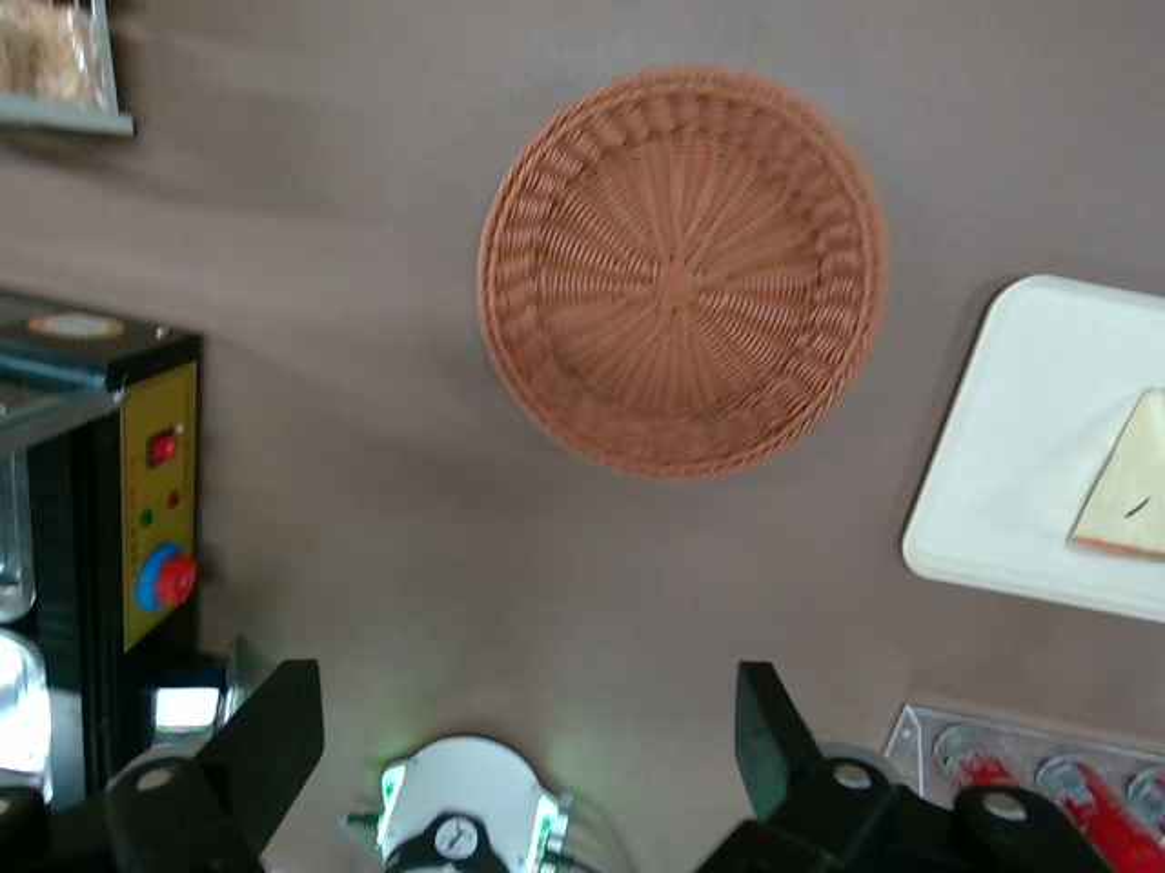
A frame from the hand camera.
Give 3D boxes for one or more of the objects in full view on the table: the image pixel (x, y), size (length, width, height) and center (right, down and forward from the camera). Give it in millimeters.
- brown wicker basket: [683, 271], [283, 280, 60], [71, -113, 535] mm

